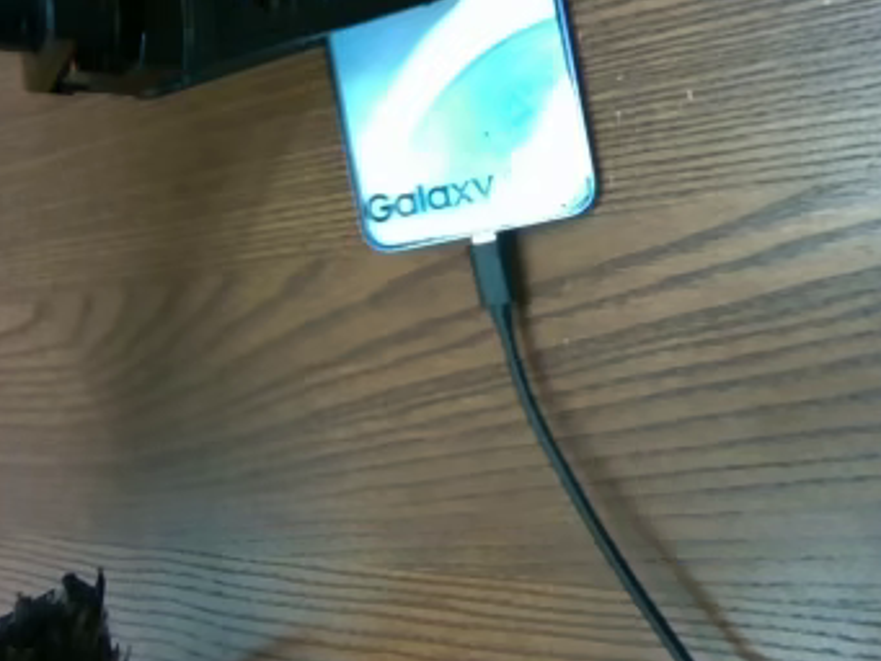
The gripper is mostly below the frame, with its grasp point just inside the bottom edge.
Operator: tcp to the phone along the approach axis, how far
Report lengths in millimeters.
Robot: 193
Operator: Estimate how far the phone sits to the left or right of the gripper tips. Report lengths in millimeters. Count right as positive.
Robot: -28
